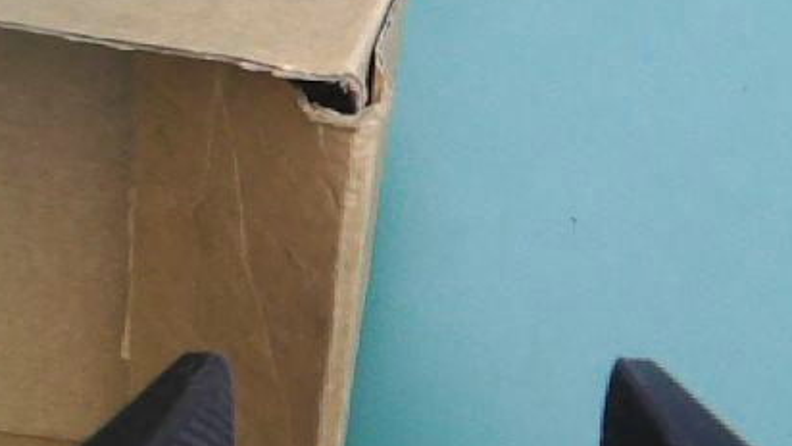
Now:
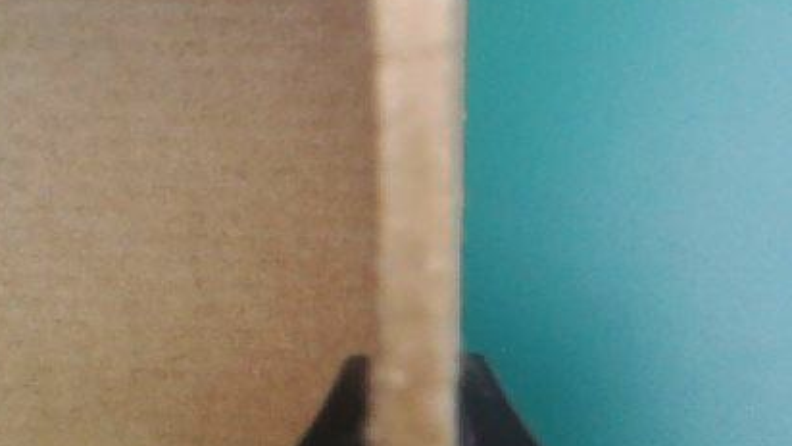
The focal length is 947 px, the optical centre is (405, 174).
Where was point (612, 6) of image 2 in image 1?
out of view
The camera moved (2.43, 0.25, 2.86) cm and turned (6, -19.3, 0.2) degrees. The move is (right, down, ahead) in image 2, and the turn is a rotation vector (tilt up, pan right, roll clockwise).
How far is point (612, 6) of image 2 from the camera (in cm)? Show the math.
Same point in image 1: out of view, so can't triangulate
Depth by eye ≈ 36.1 cm
